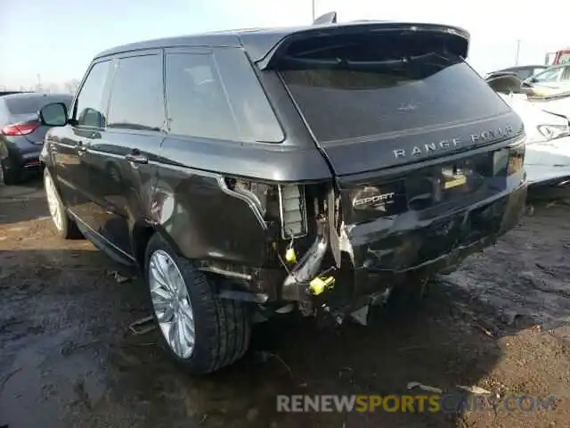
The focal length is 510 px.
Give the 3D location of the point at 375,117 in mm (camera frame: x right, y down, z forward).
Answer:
(434, -464, 2449)

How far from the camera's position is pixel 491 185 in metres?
2.73

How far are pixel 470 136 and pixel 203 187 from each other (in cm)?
138

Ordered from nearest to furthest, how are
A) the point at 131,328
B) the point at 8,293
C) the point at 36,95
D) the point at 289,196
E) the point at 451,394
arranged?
the point at 289,196 → the point at 451,394 → the point at 131,328 → the point at 8,293 → the point at 36,95

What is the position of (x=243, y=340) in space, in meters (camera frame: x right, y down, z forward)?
(-0.22, 0.68, 2.76)

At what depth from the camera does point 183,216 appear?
101 inches

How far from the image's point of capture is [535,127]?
631 centimetres

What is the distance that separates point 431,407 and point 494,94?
6.15ft

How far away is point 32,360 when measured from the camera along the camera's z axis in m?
3.23

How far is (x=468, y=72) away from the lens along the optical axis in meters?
3.05

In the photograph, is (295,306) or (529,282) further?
(529,282)

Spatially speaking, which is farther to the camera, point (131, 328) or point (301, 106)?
point (131, 328)

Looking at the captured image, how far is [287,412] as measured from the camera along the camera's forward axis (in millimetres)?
2613

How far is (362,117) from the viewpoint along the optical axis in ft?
7.93

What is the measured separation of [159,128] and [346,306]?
152cm

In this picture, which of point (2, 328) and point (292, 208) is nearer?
point (292, 208)

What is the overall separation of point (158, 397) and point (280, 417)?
0.71 metres

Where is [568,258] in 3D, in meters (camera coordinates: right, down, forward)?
(2.45, 0.38, 4.40)

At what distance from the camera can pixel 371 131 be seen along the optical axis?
2.37 meters

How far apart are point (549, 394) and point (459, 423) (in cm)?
56

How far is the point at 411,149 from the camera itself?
235cm

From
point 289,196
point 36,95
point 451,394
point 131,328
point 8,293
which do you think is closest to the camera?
point 289,196

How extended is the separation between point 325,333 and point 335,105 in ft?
5.10
